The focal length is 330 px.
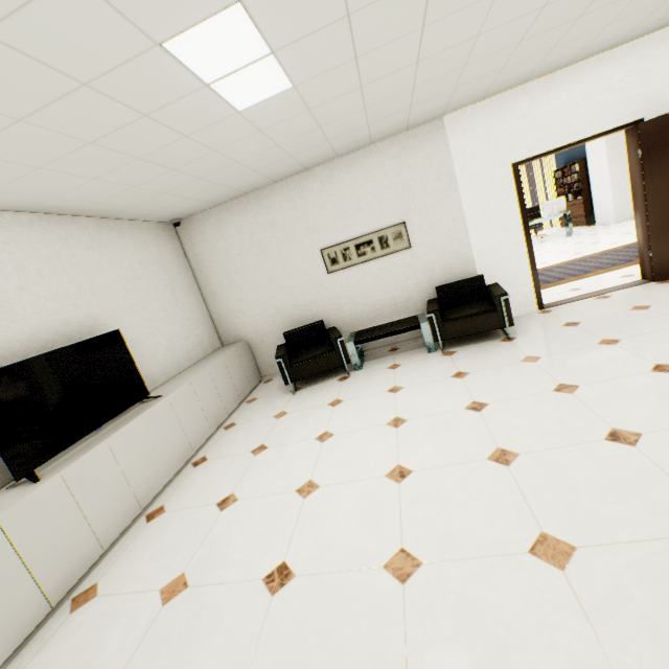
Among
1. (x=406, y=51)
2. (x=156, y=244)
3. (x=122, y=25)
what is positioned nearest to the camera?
(x=122, y=25)

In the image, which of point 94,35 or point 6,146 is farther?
point 6,146

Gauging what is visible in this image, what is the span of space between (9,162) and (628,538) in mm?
4393

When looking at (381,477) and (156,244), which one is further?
(156,244)

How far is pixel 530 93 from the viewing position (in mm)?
4336

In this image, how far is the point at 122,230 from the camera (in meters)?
4.44

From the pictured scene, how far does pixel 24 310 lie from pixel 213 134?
235 centimetres

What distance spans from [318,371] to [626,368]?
3379 mm

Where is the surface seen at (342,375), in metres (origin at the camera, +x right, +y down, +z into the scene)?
(0.12, 0.61, 4.98)

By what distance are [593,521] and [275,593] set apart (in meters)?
1.76

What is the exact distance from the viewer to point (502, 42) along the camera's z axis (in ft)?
9.82

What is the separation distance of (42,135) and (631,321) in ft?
18.3

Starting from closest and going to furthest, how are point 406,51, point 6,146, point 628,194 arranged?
point 6,146 → point 406,51 → point 628,194

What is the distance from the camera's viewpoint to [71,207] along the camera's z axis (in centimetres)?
353

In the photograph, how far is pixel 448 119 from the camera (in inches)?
179

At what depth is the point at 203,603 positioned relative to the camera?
1988mm

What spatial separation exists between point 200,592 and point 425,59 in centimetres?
433

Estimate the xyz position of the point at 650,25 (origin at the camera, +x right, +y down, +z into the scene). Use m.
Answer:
(3.54, -3.45, 3.74)

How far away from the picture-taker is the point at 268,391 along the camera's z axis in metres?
5.36

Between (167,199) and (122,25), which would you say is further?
(167,199)

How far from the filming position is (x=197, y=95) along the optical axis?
232cm

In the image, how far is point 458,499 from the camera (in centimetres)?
214

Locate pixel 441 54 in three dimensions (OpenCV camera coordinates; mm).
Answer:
(918, -2395, 2865)
